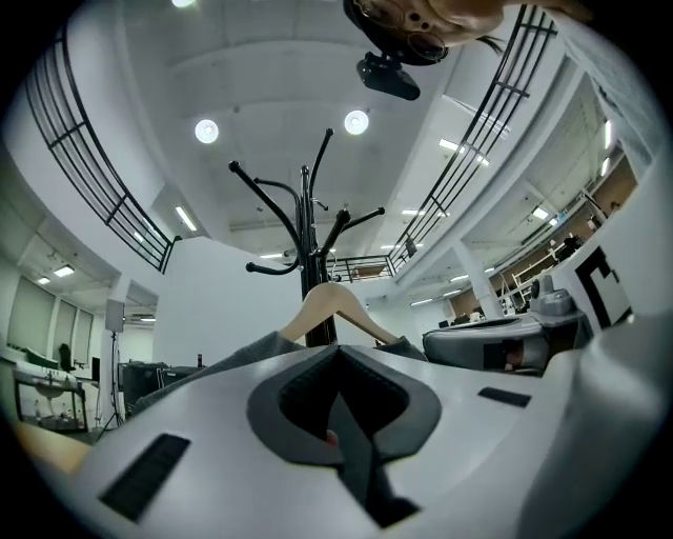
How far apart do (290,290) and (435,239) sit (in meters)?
2.879

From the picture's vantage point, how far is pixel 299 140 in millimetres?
3359

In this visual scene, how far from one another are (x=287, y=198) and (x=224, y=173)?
81.02 inches

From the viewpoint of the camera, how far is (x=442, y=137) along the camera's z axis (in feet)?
10.664

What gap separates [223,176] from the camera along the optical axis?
353.4 centimetres

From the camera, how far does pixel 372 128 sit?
329.4 cm

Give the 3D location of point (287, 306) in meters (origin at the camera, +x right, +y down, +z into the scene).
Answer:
(-0.734, 0.555, 2.273)

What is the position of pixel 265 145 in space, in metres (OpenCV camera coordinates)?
(-1.821, -3.169, 3.248)

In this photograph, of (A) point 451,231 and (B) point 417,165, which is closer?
(A) point 451,231

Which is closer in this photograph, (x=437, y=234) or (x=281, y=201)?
(x=437, y=234)

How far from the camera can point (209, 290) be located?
83.19 inches

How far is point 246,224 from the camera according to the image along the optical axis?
521.0 centimetres

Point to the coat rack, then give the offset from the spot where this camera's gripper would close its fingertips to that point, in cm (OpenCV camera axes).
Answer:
[305,211], offset (-8.5, -19.8, 26.5)

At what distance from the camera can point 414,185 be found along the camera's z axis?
4746 millimetres

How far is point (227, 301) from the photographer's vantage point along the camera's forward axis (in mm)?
2091

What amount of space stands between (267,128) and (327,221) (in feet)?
11.808

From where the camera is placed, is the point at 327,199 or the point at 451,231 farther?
the point at 327,199

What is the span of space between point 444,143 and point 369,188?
2.727 metres
